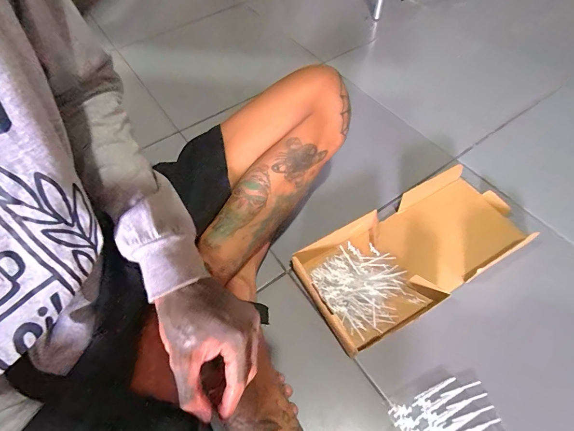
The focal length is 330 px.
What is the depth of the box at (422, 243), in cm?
51.7
